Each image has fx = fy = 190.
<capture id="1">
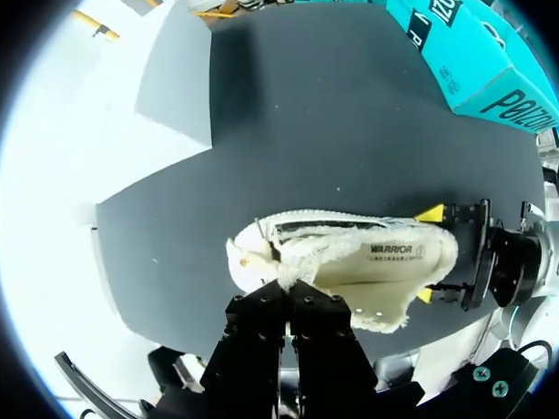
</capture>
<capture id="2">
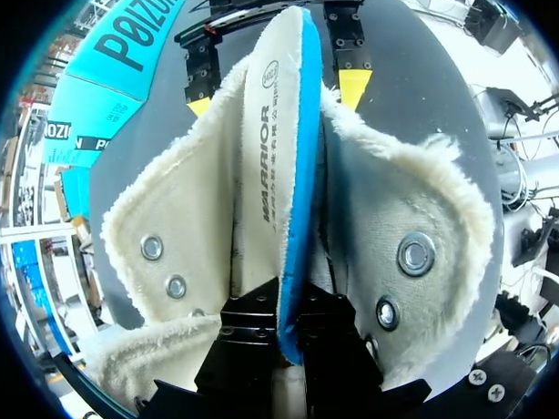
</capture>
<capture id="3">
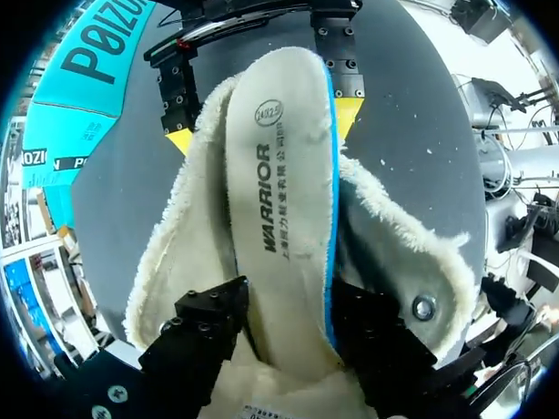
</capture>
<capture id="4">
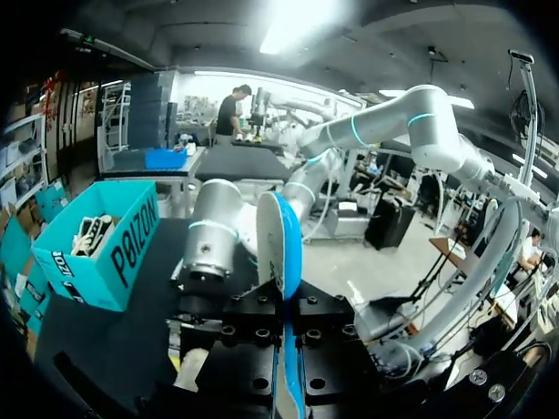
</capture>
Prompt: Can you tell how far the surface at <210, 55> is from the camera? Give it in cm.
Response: 310.6 cm

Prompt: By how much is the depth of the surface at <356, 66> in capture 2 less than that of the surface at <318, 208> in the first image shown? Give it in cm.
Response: 14.3 cm

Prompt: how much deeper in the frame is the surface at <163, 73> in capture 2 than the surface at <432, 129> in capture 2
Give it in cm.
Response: 7.4 cm

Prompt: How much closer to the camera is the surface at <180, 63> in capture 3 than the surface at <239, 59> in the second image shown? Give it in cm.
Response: 6.3 cm

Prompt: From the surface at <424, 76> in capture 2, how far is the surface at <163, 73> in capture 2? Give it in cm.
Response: 30.0 cm

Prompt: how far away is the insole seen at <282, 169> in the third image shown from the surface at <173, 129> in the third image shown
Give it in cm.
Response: 7.8 cm

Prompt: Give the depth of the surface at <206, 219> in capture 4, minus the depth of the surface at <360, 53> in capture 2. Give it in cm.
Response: 25.3 cm

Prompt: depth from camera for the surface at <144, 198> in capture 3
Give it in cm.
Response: 16.2 cm

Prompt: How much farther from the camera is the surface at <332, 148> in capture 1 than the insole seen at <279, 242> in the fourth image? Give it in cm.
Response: 11.6 cm

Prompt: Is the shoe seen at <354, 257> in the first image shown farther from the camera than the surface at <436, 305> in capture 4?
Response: No

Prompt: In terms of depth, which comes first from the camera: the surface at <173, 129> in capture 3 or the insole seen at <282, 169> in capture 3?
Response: The insole seen at <282, 169> in capture 3

